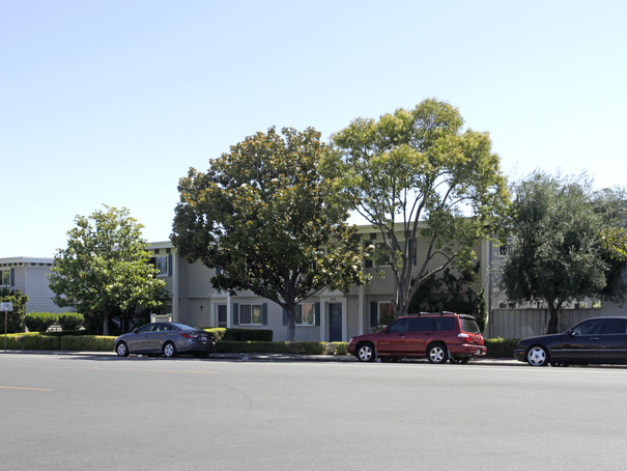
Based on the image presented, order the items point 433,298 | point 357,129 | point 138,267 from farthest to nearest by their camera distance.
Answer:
1. point 138,267
2. point 433,298
3. point 357,129

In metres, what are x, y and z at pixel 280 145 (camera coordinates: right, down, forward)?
(-1.39, -3.75, 30.59)

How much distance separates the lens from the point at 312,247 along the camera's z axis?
28.6 m

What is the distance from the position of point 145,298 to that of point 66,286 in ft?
13.1

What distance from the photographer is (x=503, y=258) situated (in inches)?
1118

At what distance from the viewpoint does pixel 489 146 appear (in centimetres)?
2537

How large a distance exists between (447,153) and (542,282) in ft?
18.4

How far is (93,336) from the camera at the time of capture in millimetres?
33811

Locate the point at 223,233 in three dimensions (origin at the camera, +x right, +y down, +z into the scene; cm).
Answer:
(-382, -7, 3096)

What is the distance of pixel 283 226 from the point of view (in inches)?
1117

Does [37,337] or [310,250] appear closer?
[310,250]

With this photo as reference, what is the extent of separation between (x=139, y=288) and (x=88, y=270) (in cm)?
277

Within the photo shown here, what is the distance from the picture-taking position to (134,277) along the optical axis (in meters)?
37.4

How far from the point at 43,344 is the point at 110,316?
510cm

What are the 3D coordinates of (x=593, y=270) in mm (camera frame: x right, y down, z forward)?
(9496, 1178, 24874)

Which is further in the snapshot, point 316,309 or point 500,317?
point 316,309

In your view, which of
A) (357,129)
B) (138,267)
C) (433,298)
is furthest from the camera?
(138,267)

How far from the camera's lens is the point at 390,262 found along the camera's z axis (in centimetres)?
2772

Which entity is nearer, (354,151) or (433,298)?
(354,151)

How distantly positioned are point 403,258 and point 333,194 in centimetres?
362

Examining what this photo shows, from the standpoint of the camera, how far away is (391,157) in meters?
24.6

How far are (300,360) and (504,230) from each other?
8.83 metres

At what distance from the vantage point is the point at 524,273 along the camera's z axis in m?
26.6
